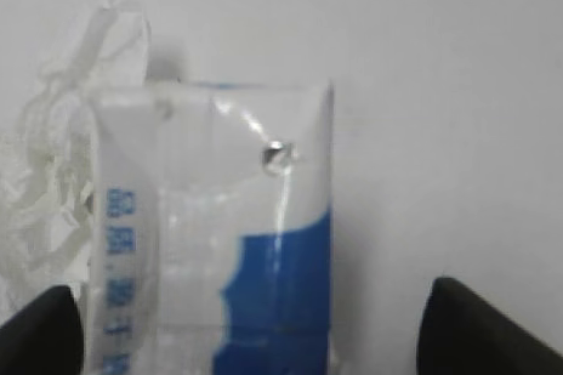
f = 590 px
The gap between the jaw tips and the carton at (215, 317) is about 0.05 m.
